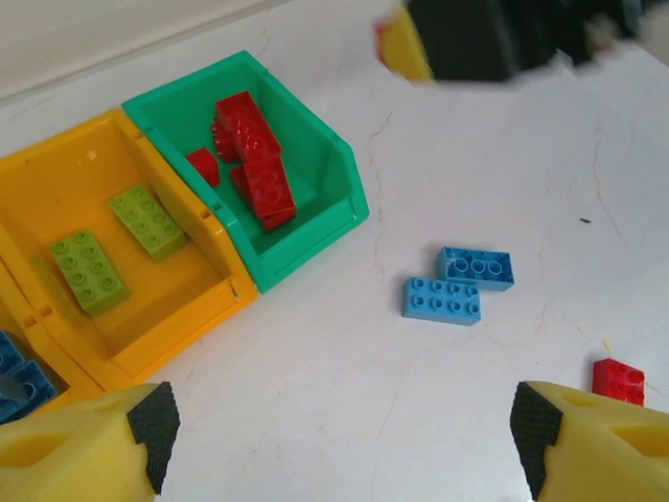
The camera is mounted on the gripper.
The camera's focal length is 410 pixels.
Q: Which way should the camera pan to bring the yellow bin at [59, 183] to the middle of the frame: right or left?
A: left
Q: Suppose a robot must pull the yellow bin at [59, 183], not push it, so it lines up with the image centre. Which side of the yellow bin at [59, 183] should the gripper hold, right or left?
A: right
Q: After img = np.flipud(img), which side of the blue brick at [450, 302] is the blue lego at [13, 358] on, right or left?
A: left
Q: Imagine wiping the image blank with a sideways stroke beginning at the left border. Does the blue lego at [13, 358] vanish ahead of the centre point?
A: yes
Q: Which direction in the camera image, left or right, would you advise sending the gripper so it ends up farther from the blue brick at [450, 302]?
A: left
